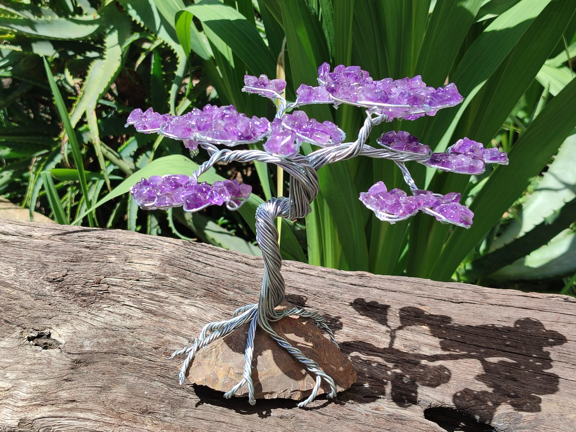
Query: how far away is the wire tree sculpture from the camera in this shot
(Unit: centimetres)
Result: 35.0
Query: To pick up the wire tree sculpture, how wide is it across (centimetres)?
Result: 21.1
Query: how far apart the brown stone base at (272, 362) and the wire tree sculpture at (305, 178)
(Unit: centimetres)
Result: 12.4
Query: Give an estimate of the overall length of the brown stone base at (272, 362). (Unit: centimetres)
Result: 10.0
